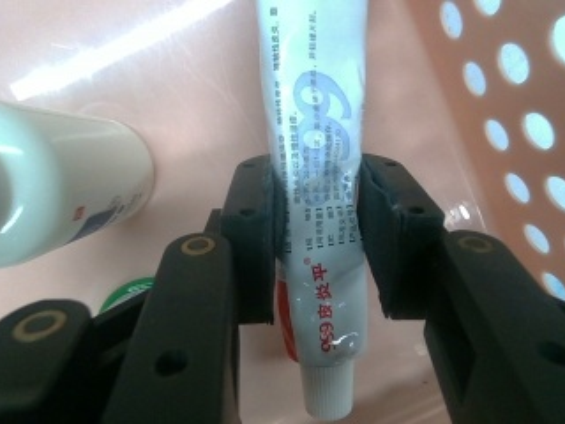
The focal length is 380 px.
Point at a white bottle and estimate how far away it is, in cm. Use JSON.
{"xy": [29, 193], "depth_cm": 6.4}
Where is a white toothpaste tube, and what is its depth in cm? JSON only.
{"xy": [316, 177], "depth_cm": 9.4}
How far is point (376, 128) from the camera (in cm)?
11.5
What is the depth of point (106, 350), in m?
0.064
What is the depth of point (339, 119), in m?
0.091
